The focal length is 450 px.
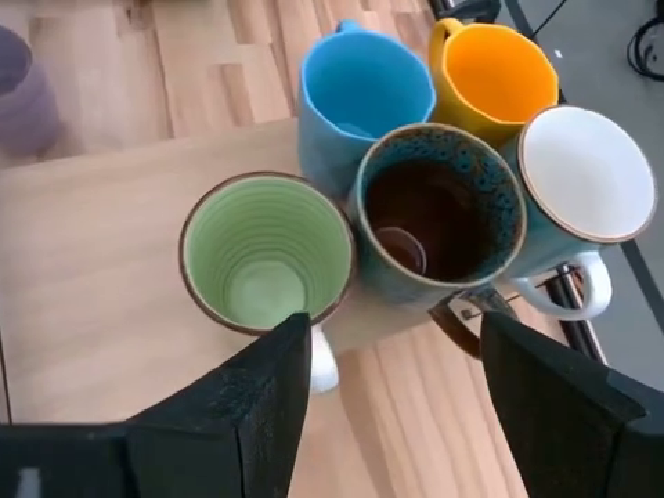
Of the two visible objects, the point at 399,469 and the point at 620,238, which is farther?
the point at 399,469

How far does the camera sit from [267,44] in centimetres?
58.8

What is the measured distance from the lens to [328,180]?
0.323 m

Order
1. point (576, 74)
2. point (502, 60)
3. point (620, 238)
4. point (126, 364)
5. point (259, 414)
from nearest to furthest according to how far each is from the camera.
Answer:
point (259, 414) < point (620, 238) < point (126, 364) < point (502, 60) < point (576, 74)

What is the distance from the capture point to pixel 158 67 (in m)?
0.549

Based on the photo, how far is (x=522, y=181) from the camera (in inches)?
10.13

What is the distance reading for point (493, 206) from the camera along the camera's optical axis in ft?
0.892

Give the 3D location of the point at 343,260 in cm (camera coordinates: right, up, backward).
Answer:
(0.7, -0.6, -23.7)

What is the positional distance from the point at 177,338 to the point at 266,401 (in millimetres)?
259

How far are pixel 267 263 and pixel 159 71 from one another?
398mm

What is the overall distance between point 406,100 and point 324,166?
0.241 feet

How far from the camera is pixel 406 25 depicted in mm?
643

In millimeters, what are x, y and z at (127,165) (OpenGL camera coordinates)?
(-153, 63, -347)

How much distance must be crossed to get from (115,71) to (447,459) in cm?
56.7

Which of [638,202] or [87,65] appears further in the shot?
[87,65]

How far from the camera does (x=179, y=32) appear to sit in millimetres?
572

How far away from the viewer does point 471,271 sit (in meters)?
0.263

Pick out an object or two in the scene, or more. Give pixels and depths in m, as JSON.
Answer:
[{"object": "green mug", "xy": [266, 256], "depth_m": 0.259}]
